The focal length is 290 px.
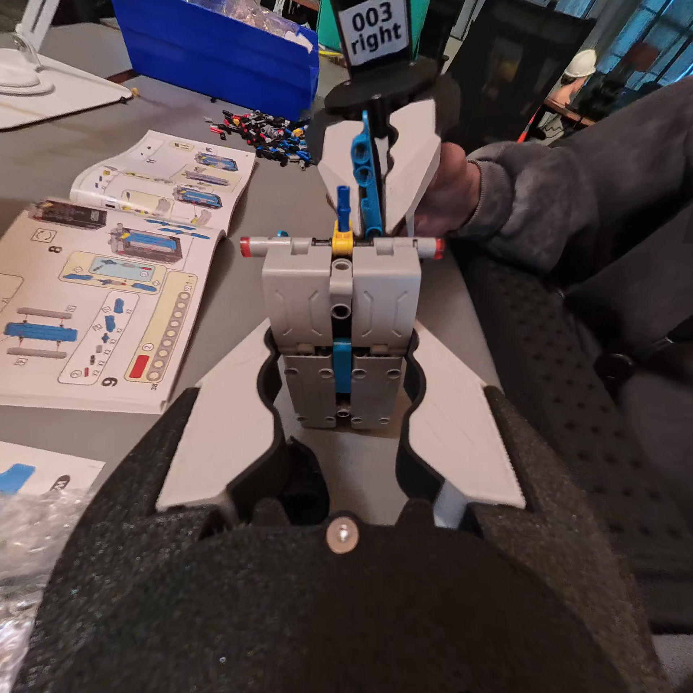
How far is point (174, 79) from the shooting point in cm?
47.5

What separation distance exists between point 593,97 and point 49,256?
4190mm

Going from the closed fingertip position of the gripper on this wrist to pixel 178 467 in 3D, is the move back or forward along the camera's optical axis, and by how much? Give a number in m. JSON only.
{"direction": "back", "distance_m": 0.086}

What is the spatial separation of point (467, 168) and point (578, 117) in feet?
11.754

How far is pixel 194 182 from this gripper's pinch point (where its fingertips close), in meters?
0.266

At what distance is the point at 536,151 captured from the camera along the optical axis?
12.08 inches

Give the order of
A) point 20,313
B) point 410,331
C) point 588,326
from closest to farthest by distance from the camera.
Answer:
1. point 410,331
2. point 20,313
3. point 588,326

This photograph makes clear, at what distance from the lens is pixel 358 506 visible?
16.4 centimetres

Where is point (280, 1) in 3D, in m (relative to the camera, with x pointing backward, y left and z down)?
(-1.259, 0.284, -1.494)

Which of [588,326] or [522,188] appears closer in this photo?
[522,188]

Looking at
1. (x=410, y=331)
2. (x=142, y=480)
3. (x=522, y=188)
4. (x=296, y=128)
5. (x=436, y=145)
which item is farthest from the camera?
(x=296, y=128)

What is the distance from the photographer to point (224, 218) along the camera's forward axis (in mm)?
277

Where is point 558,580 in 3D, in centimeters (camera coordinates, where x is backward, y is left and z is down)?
(-4.9, -3.6, 4.0)

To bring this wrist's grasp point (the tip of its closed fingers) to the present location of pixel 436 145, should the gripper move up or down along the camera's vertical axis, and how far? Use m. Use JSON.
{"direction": "up", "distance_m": 0.084}

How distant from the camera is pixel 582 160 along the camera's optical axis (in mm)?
318

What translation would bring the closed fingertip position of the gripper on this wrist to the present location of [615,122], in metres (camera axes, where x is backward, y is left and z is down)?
(-0.156, -0.285, -0.223)

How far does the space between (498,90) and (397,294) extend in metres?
1.585

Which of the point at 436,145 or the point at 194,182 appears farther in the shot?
the point at 194,182

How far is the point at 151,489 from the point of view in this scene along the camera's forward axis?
6.2 cm

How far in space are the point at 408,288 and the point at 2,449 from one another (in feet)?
0.660

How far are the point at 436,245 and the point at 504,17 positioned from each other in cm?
168.7

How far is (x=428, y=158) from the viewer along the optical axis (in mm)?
139

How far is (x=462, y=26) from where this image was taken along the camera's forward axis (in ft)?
14.964

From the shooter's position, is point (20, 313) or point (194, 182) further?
point (194, 182)

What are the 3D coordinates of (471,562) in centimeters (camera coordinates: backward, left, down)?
(-4.8, -2.1, 3.6)

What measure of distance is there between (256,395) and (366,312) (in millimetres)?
50

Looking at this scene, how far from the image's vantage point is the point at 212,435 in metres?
0.074
